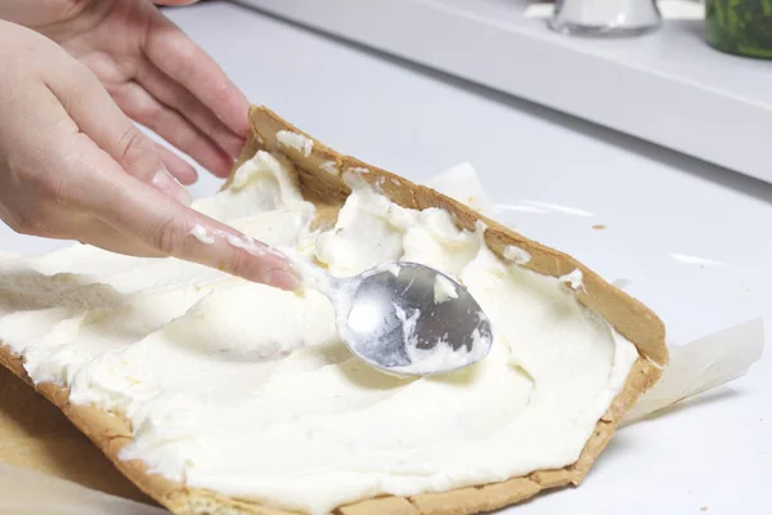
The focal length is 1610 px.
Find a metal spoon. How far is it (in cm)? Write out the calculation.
Pixel: (405, 318)
Endpoints: (295, 264), (490, 344)
Size in the image = √((490 − 295)² + (344 − 264)²) = 211 px
Real size ≈ 8.3 cm
Depth = focal length × real size ÷ size in the image = 1610 × 8.3 ÷ 211 = 63.3 cm
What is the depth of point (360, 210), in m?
0.711
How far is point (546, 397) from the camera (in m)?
0.616
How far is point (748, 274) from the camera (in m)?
0.780
